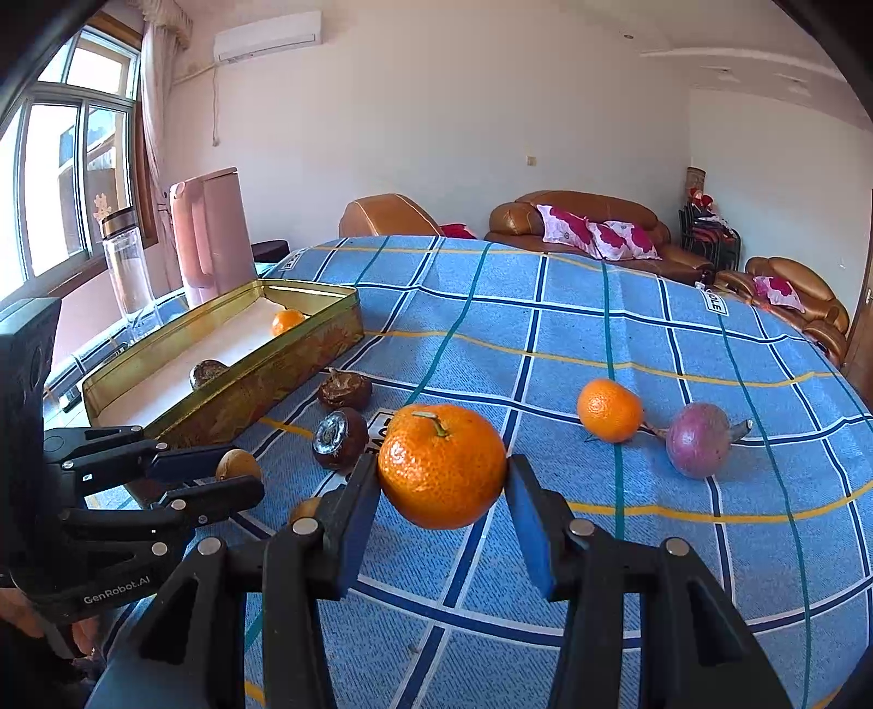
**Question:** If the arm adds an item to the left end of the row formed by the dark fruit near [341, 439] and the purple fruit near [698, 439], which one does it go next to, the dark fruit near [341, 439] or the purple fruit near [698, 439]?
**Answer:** the dark fruit

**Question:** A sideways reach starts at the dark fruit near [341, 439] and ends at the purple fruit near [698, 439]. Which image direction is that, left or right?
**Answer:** right

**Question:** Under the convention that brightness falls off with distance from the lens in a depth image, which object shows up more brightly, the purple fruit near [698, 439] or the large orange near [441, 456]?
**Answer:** the large orange

